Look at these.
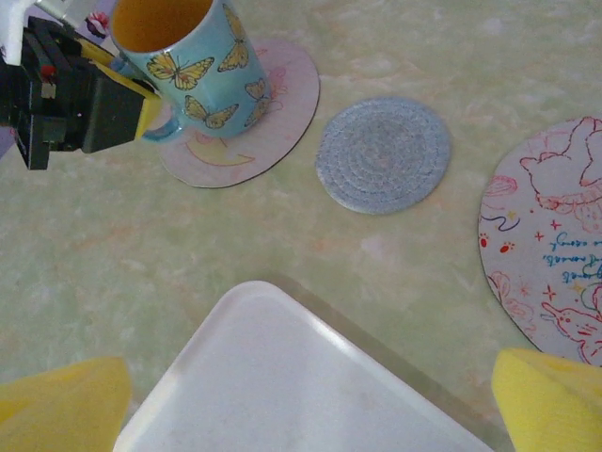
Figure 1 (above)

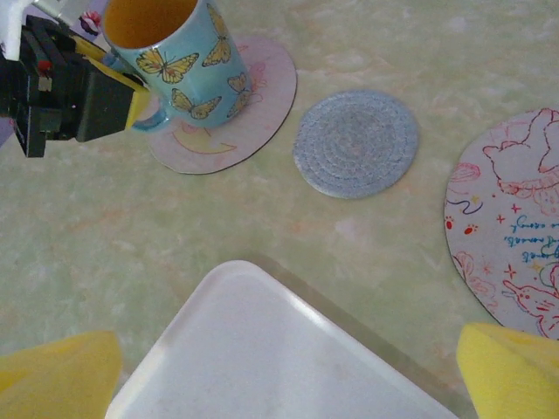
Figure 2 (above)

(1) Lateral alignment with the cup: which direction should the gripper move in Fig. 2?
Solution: left
